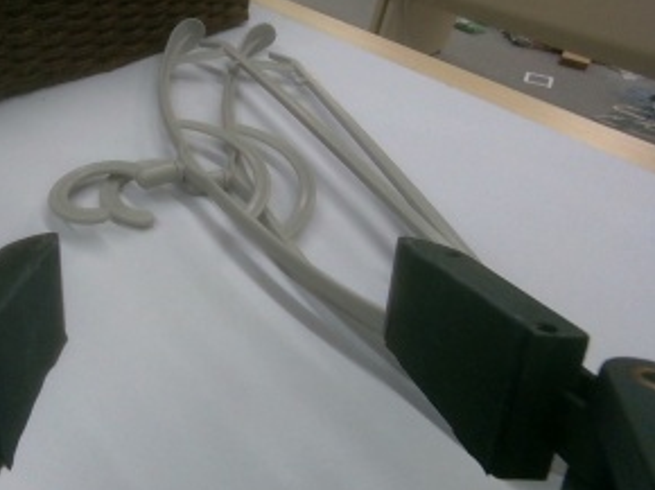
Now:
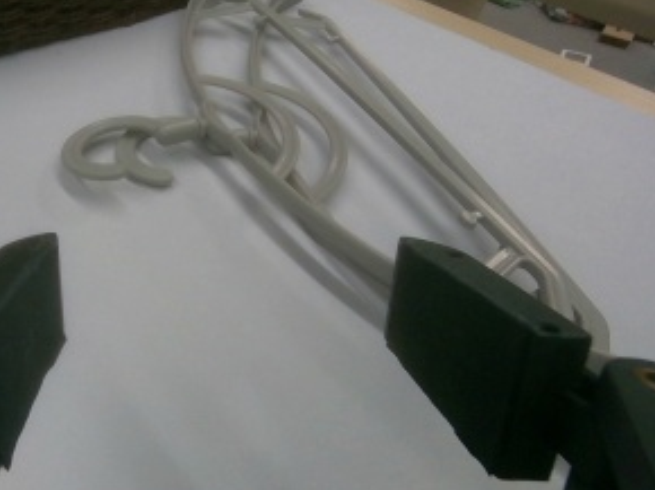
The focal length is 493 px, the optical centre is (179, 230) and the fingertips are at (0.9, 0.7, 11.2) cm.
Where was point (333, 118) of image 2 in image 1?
[302, 158]
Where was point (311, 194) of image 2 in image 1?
[282, 232]
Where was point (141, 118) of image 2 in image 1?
[122, 163]
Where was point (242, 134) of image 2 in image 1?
[217, 176]
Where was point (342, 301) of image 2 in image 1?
[316, 334]
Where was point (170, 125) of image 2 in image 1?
[150, 169]
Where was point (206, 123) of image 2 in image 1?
[183, 166]
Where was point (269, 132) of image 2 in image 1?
[243, 172]
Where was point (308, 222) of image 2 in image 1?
[280, 258]
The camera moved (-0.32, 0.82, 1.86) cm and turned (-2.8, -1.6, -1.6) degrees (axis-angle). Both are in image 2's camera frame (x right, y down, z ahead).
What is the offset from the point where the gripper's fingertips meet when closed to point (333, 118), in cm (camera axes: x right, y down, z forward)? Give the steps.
In image 1: (302, 158)
Lens distortion: small
With the camera's turn undone = (302, 158) rotated by (2.8, 1.6, 1.6) degrees = (320, 136)
Parallax in y = 136 - 118 = 18 px
Pixels from centre = 136 - 230 = -94 px
Depth = (focal length * move down - pixels from centre * move ahead) / parallax = (493 * 0.82 - (-94) * 1.86) / 18 = (404.26 - (-174.84)) / 18 = 579.1 / 18 = 32.2 cm
Right of the camera = (x - centre x) * depth / focal length = (333 - 179) * 32.2 / 493 = 10.1 cm
Down from the camera = (y - centre y) * depth / focal length = (118 - 230) * 32.2 / 493 = -7.3 cm
Offset = (right, down, depth) - fingertips = (10.1, -7.3, 32.2) - (0.9, 0.7, 11.2) = (9.2, -8.0, 21.0) cm
Is that point where the fingertips would close? no
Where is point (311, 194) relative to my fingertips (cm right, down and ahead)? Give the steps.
In image 1: (282, 232)
Lens distortion: small
With the camera's turn undone = (282, 232) rotated by (2.8, 1.6, 1.6) degrees = (297, 211)
Parallax in y = 211 - 194 = 17 px
Pixels from centre = 211 - 230 = -19 px
Depth = (focal length * move down - pixels from centre * move ahead) / parallax = (493 * 0.82 - (-19) * 1.86) / 17 = (404.26 - (-35.34)) / 17 = 439.6 / 17 = 25.9 cm
Right of the camera = (x - centre x) * depth / focal length = (311 - 179) * 25.9 / 493 = 6.9 cm
Down from the camera = (y - centre y) * depth / focal length = (194 - 230) * 25.9 / 493 = -1.9 cm
Offset = (right, down, depth) - fingertips = (6.9, -1.9, 25.9) - (0.9, 0.7, 11.2) = (6.0, -2.6, 14.7) cm
Is that point where the fingertips would close? no
